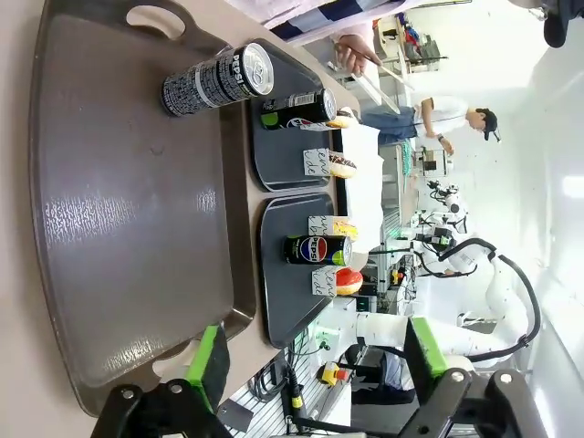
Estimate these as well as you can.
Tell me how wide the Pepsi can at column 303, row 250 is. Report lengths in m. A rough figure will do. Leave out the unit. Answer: 0.05
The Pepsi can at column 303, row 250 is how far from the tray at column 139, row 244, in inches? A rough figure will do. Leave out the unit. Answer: 12
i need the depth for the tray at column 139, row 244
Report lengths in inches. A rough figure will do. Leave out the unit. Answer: 12
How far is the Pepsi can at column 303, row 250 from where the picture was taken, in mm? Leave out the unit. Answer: 562
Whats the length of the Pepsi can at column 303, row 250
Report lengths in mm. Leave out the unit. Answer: 117
